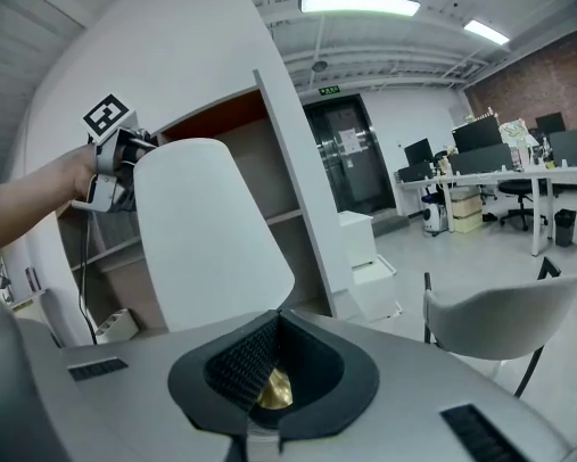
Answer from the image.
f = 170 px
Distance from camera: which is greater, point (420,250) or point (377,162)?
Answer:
point (377,162)
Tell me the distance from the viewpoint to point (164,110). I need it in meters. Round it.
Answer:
roughly 0.5 metres
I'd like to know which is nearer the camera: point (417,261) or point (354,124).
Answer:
point (417,261)
